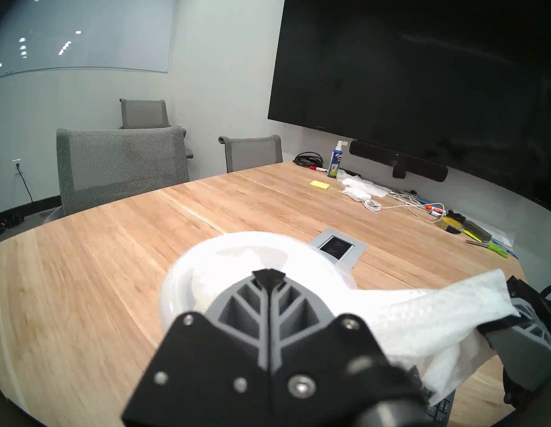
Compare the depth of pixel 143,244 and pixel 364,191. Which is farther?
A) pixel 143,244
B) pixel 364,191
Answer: B)
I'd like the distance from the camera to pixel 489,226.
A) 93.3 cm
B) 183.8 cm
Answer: A)
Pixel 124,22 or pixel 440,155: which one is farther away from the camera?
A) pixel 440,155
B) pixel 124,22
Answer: B)
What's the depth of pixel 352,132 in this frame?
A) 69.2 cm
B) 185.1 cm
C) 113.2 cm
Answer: C)
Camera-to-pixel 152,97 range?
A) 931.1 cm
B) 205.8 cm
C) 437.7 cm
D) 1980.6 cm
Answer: B)
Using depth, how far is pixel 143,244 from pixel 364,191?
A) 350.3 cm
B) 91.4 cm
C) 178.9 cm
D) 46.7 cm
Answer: B)
